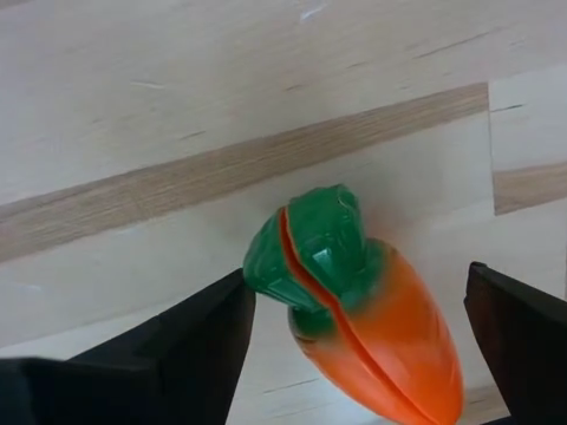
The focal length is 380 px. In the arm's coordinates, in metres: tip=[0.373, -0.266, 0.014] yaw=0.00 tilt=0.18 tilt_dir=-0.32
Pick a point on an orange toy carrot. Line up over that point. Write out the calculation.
Orange toy carrot: at (367, 324)
Spot straight below the gripper: (357, 283)
Error right in the image ≈ -0.002 m
Error up in the image ≈ -0.002 m
Image right, in the arm's axes = (cos(yaw), sin(yaw)) = (cos(0.00), sin(0.00)) = (1.000, 0.000)
Image up, in the arm's axes = (-sin(yaw), cos(yaw)) = (0.000, 1.000)
Move = error right × image right + error up × image up = -0.002 × (1.000, 0.000) + (-0.002) × (0.000, 1.000) = (-0.002, -0.002) m
Target = tip + move = (0.373, -0.266) + (-0.002, -0.002) = (0.371, -0.268) m
Distance to move = √((-0.002)² + (-0.002)²) = 0.003 m
Already lined up (within 0.02 m)? 0.003 < 0.02, so yes
